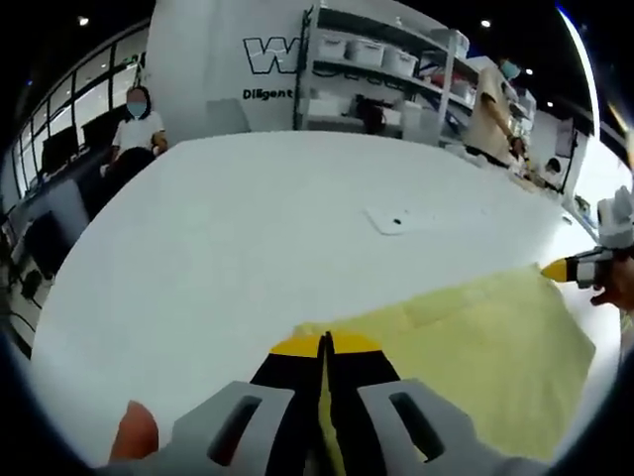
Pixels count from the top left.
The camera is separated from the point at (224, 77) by 1510 mm.
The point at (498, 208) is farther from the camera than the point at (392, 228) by 117 mm.
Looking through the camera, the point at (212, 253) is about 176 mm away.
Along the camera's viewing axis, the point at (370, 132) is 1741 mm out.
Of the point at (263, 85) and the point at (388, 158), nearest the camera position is the point at (388, 158).
